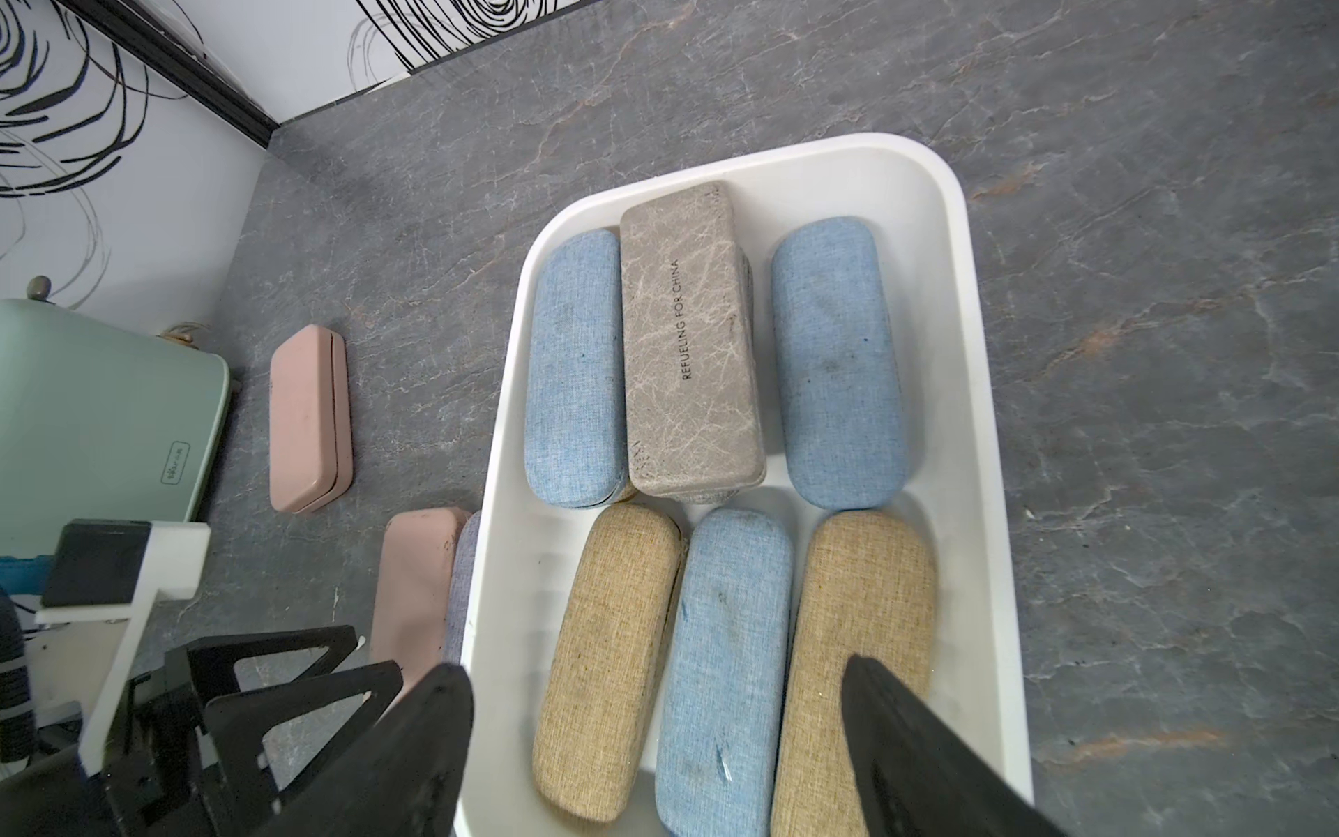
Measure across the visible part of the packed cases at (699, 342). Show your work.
Physical span ≈ 6.9 cm
Edge pixels: (624, 350), (752, 338)
Span in pixels = √((752 - 624)² + (350 - 338)²) = 129 px
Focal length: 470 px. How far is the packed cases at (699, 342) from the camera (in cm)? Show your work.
Depth = focal length × physical span / span in pixels = 470 × 6.9 / 129 = 25.1 cm
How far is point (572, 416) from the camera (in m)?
0.256
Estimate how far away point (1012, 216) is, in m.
0.273
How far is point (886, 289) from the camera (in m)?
0.270
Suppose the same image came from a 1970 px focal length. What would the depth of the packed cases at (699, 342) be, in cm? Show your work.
Depth = focal length × physical span / span in pixels = 1970 × 6.9 / 129 = 105.4 cm
